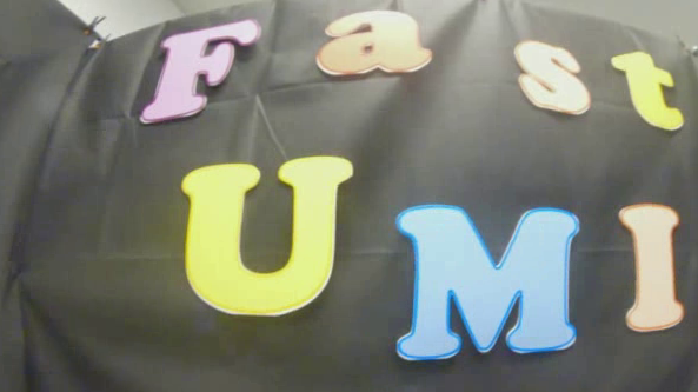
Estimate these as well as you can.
Query: How far from the camera would you say the surface at (84, 203) is?
Result: about 0.775 meters
Query: The surface at (227, 64) is further than the surface at (649, 260) by how much?
Result: about 0.263 meters
Query: I'd like the distance from the camera to the surface at (166, 140).
Result: about 0.811 meters
Query: Say how far the surface at (227, 64) is from the surface at (304, 113).
Result: about 0.294 meters
Query: depth from camera for the surface at (304, 113)
Result: about 0.790 meters
